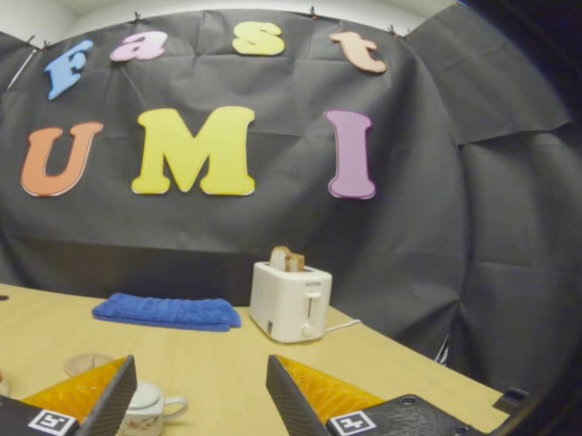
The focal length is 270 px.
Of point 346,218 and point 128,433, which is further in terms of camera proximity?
point 346,218

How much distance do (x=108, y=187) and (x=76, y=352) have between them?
0.56m

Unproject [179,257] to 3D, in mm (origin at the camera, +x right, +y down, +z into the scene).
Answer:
(-310, 121, 704)

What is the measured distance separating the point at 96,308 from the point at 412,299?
37.55 inches

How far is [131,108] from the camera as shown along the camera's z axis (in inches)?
28.64

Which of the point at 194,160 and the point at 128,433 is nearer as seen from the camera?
the point at 128,433

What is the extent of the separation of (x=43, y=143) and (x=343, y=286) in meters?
1.13

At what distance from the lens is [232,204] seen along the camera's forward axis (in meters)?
0.75

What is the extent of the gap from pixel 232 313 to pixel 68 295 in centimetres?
51.5

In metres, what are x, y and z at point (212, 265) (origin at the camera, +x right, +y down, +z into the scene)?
(-0.217, 0.149, 0.728)

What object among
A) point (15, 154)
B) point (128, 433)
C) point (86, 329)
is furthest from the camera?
point (15, 154)

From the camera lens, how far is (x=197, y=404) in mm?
257

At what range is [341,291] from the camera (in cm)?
80.2

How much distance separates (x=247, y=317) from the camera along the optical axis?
2.193 ft

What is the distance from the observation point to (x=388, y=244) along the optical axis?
0.83m

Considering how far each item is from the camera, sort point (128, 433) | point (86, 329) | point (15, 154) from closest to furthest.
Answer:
1. point (128, 433)
2. point (86, 329)
3. point (15, 154)

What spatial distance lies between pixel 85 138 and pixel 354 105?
2.930 ft

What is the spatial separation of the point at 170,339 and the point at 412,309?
2.538ft

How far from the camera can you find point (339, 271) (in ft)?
2.64

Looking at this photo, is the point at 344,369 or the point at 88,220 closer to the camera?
the point at 344,369

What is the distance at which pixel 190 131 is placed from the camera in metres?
0.75

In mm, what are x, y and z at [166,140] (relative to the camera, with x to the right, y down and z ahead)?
(-349, -281, 730)

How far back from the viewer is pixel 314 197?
792mm
